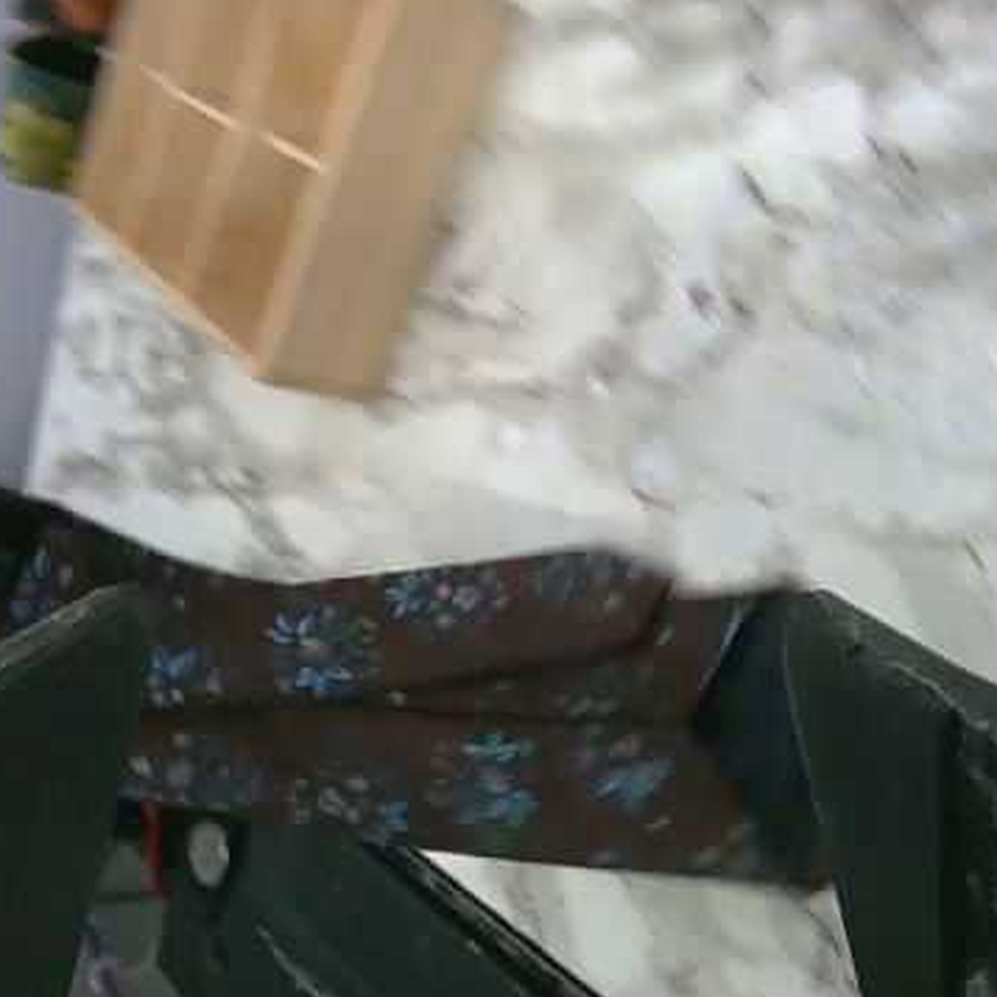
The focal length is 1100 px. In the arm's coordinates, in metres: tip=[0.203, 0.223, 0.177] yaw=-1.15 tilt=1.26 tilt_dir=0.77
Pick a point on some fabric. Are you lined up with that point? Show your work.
Fabric: at (501, 705)
Spot straight below the gripper: (984, 663)
Gap right in the picture: about -0.148 m
Gap up in the picture: about -0.004 m
Picture right, in the arm's axes = (cos(yaw), sin(yaw)) = (cos(-1.15), sin(-1.15)) = (0.408, -0.913)
Picture up, in the arm's axes = (-sin(yaw), cos(yaw)) = (0.913, 0.408)
Move = gap right * picture right + gap up * picture up = -0.148 * (0.408, -0.913) + (-0.004) * (0.913, 0.408) = (-0.064, 0.133) m
New position = tip + move = (0.203, 0.223) + (-0.064, 0.133) = (0.139, 0.356) m
Length of the move = sqrt((-0.064)^2 + 0.133^2) = 0.148 m
Lined up (within 0.02 m)? 0.148 >= 0.02, so no
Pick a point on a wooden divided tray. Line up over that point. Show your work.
Wooden divided tray: at (294, 76)
Spot straight below the gripper: (984, 663)
Gap right in the picture: about -0.227 m
Gap up in the picture: about 0.244 m
Picture right, in the arm's axes = (cos(yaw), sin(yaw)) = (cos(-1.15), sin(-1.15)) = (0.408, -0.913)
Picture up, in the arm's axes = (-sin(yaw), cos(yaw)) = (0.913, 0.408)
Move = gap right * picture right + gap up * picture up = -0.227 * (0.408, -0.913) + 0.244 * (0.913, 0.408) = (0.130, 0.307) m
New position = tip + move = (0.203, 0.223) + (0.130, 0.307) = (0.333, 0.530) m
Length of the move = sqrt(0.130^2 + 0.307^2) = 0.333 m
Lined up before moving (within 0.02 m)? 0.333 >= 0.02, so no
